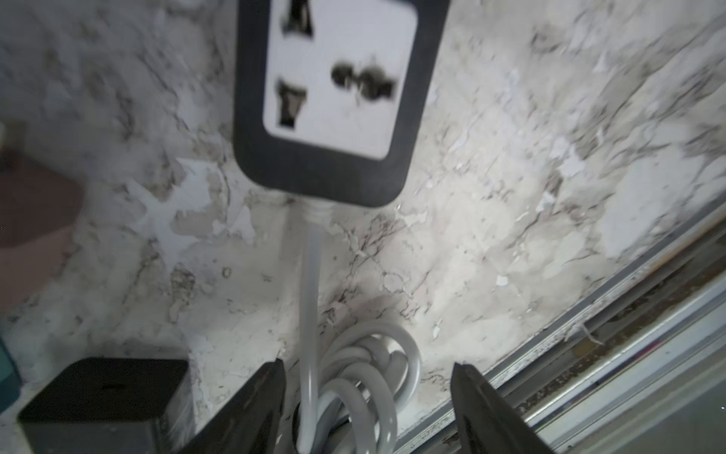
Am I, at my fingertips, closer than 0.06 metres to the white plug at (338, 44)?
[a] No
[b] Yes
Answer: a
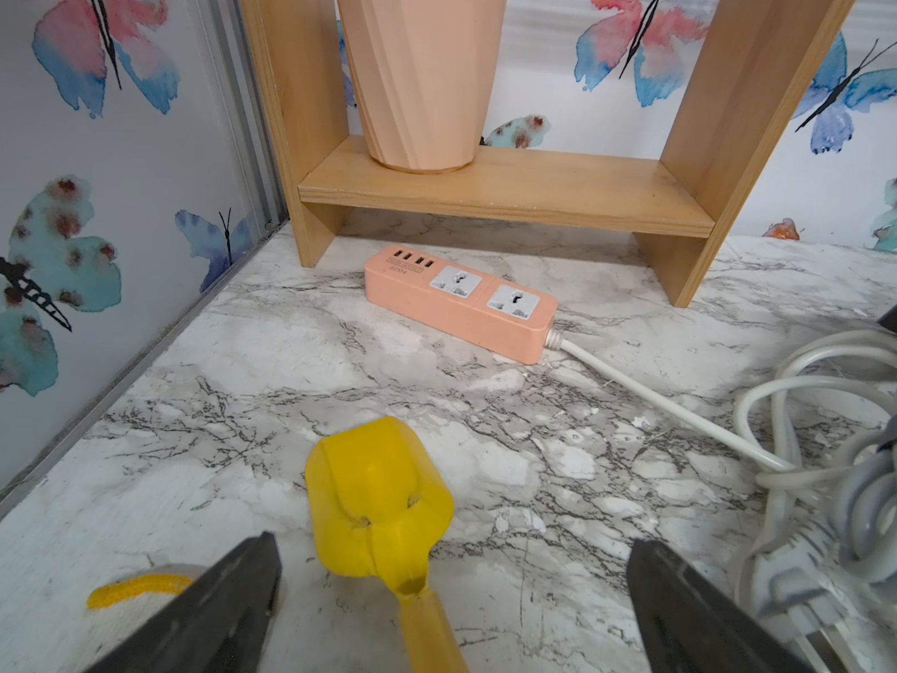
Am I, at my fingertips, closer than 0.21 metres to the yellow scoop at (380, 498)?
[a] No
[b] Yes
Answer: b
